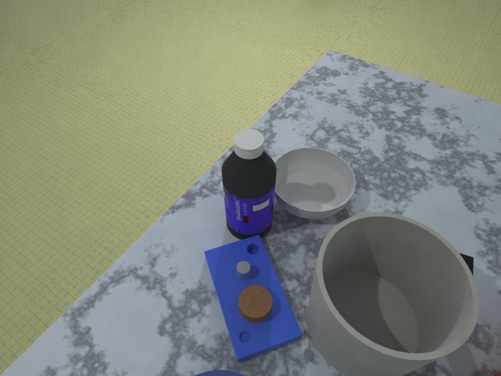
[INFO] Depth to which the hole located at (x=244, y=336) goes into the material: 4 mm
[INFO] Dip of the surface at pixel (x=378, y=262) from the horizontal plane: 87 degrees
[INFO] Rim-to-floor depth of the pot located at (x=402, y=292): 103 mm
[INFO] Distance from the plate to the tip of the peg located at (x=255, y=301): 16 mm
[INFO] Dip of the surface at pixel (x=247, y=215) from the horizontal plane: 90 degrees
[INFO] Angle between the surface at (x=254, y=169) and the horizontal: 60 degrees
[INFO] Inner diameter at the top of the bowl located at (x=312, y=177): 106 mm
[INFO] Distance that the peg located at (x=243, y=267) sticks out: 18 mm
